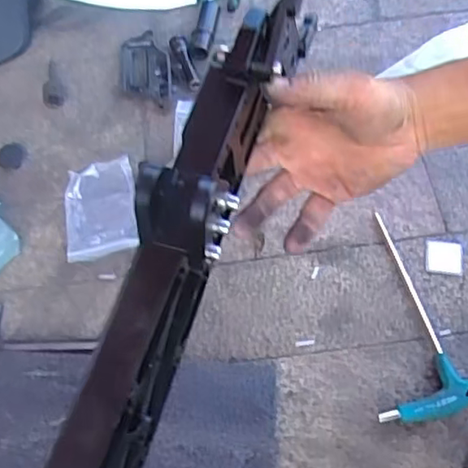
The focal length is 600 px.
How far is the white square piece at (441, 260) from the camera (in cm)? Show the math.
Opposite edges: (425, 257), (462, 257)
True span ~ 3.7 cm
Apparent span = 462 - 425 = 37 px
Depth = focal length * true span / apparent span = 600 * 3.7 / 37 = 60.0 cm
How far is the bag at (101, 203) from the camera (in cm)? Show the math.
Opposite edges: (101, 162), (101, 257)
True span ~ 10.2 cm
Apparent span = 257 - 162 = 95 px
Depth = focal length * true span / apparent span = 600 * 10.2 / 95 = 64.4 cm
